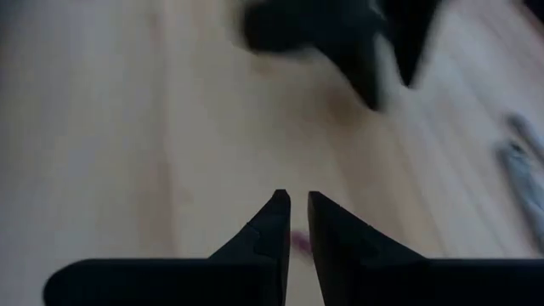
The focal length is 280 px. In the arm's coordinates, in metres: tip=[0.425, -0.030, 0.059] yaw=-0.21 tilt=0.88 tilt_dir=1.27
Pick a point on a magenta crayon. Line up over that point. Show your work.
Magenta crayon: pixel (299, 240)
Where the gripper would land: (282, 238)
Error right in the image ≈ 0.010 m
Error up in the image ≈ -0.001 m
Image right, in the arm's axes = (cos(yaw), sin(yaw)) = (cos(-0.21), sin(-0.21)) = (0.978, -0.208)
Image up, in the arm's axes = (-sin(yaw), cos(yaw)) = (0.208, 0.978)
Move = error right * image right + error up * image up = 0.010 * (0.978, -0.208) + (-0.001) * (0.208, 0.978) = (0.010, -0.003) m
Target = tip + move = (0.425, -0.030) + (0.010, -0.003) = (0.435, -0.033) m
Distance to move = sqrt(0.010^2 + (-0.003)^2) = 0.010 m
Lined up before moving (within 0.02 m)? 0.010 < 0.02, so yes
